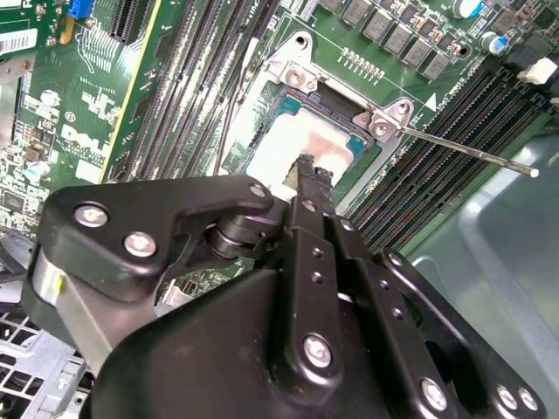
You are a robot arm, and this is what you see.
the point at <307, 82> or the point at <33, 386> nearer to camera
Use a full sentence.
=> From the camera's viewpoint, the closer of the point at <307, 82> and the point at <33, 386> is the point at <307, 82>.
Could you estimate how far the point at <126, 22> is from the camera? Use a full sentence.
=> The image puts the point at <126, 22> at a depth of 13.8 cm.
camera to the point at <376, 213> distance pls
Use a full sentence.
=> The scene depth at the point at <376, 213> is 19.2 cm.
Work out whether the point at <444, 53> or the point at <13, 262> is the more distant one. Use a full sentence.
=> Of the point at <444, 53> and the point at <13, 262>, the one farther from the camera is the point at <13, 262>.
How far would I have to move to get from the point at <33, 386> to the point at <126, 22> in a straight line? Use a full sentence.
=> In the real scene, the point at <33, 386> and the point at <126, 22> are separated by 22.9 cm, point to point.
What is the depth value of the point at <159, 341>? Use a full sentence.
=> The z-distance from the camera to the point at <159, 341> is 5.7 cm.
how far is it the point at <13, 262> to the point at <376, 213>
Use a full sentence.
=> The point at <13, 262> and the point at <376, 213> are 23.4 cm apart.
